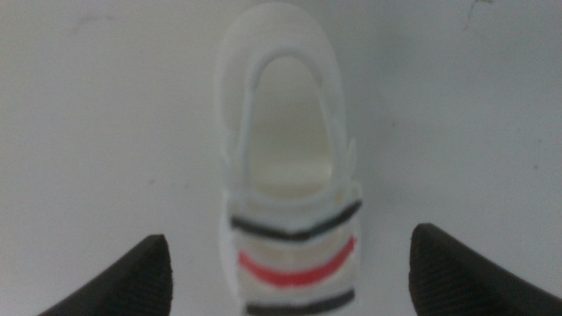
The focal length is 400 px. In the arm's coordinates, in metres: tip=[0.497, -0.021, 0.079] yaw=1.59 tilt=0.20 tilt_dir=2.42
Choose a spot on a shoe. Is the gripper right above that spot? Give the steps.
Shoe: pixel (290, 231)
Spot straight below the gripper: (273, 204)
Offset right in the image: about 0.007 m
Offset up in the image: about -0.012 m
Image right, in the arm's axes = (cos(yaw), sin(yaw)) = (cos(1.59), sin(1.59)) = (-0.019, 1.000)
Image up, in the arm's axes = (-sin(yaw), cos(yaw)) = (-1.000, -0.019)
Move = offset right * image right + offset up * image up = 0.007 * (-0.019, 1.000) + (-0.012) * (-1.000, -0.019) = (0.012, 0.007) m
Goal = tip + move = (0.497, -0.021) + (0.012, 0.007) = (0.509, -0.014) m
Length of the move = sqrt(0.012^2 + 0.007^2) = 0.014 m
Lined up (within 0.02 m)? 0.014 < 0.02, so yes
